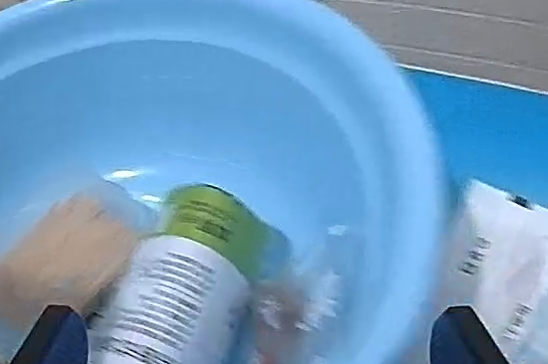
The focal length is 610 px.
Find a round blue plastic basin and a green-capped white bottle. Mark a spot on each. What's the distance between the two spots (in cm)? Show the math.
Round blue plastic basin: pixel (336, 107), depth ≈ 22.6 cm
Green-capped white bottle: pixel (170, 316), depth ≈ 20.4 cm
Gap across the image ≈ 9.4 cm
Depth gap = 22.6 − 20.4 = 2.2 cm
Straight-line distance = √(gap across the image² + depth gap²) = √(9.4² + 2.2²) = 9.7 cm
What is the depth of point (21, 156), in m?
0.29
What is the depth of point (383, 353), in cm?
13.4
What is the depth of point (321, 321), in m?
0.20
